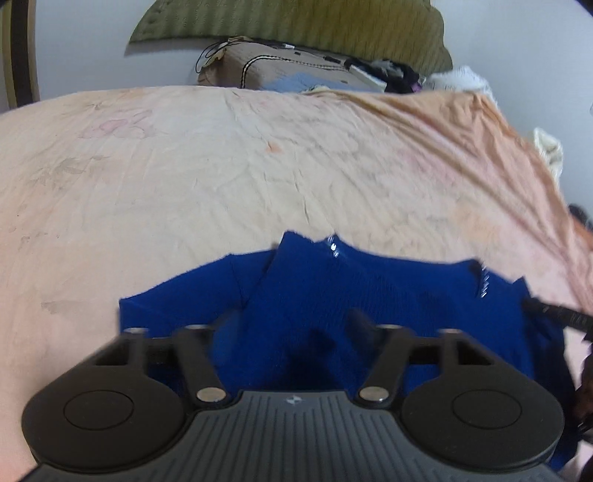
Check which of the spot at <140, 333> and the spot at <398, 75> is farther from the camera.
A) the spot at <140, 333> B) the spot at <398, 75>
B

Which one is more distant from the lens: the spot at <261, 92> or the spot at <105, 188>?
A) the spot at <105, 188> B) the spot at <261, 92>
B

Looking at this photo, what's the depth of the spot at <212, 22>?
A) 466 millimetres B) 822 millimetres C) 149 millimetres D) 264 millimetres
B

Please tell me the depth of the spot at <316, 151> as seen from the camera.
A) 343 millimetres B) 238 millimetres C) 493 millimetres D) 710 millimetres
A

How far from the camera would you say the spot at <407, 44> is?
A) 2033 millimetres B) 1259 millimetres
B

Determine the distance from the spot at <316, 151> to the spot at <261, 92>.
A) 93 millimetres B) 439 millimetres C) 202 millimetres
C

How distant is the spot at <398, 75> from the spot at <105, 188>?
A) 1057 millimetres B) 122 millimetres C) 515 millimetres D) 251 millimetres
A

